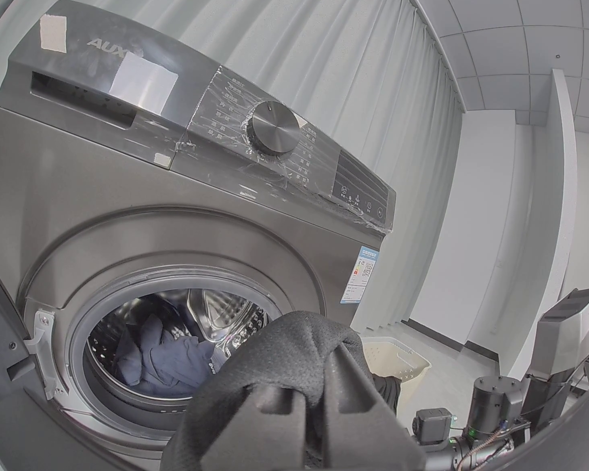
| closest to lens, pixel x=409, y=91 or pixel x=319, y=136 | pixel x=319, y=136 |
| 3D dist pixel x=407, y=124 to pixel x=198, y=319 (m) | 1.675 |
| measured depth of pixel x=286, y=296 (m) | 0.306 |
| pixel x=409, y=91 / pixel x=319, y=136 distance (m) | 1.591 |
